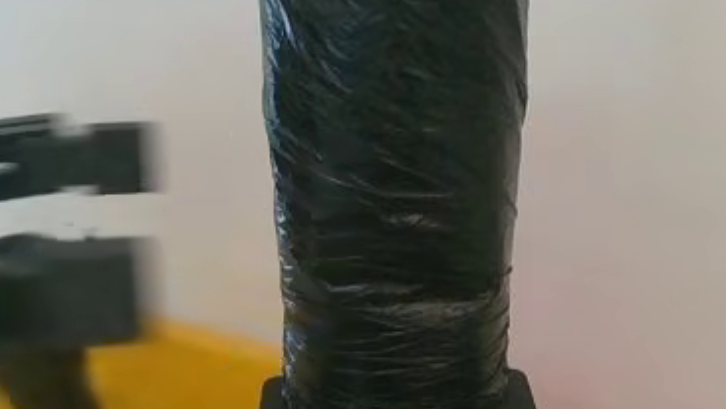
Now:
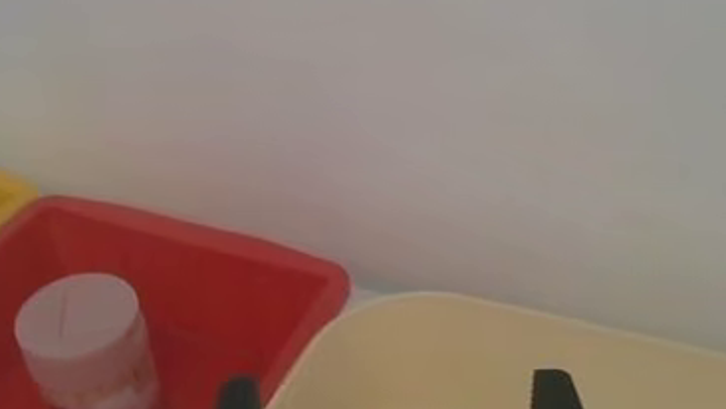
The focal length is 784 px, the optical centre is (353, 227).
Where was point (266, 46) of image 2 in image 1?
[593, 240]
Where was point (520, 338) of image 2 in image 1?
out of view
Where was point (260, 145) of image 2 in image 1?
[566, 331]
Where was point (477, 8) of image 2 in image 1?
out of view
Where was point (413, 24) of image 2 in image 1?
out of view
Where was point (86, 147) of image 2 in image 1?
hidden
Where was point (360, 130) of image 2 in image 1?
[682, 327]
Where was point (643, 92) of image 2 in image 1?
out of view
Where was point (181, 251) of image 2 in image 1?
out of view
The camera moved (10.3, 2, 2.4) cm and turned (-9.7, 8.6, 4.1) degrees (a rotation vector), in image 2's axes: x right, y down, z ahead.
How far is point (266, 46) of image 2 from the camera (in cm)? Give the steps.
Match in image 1: (593, 240)
Lens distortion: small
Without the rotation = (593, 240) rotated by (9.7, -8.6, -4.1) degrees = (467, 95)
Parallax in x = 467 - 266 = 201 px
Pixels from centre = 467 - 353 = 114 px
Depth = (focal length · move right - pixels from centre · move ahead) / parallax = (784 · 10.3 - 114 · 2.4) / 201 = (8075.2 - 273.6) / 201 = 7801.6 / 201 = 38.8 cm
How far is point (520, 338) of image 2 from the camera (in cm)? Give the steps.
Match in image 1: out of view, so can't triangulate
Depth by eye ≈ 32.0 cm
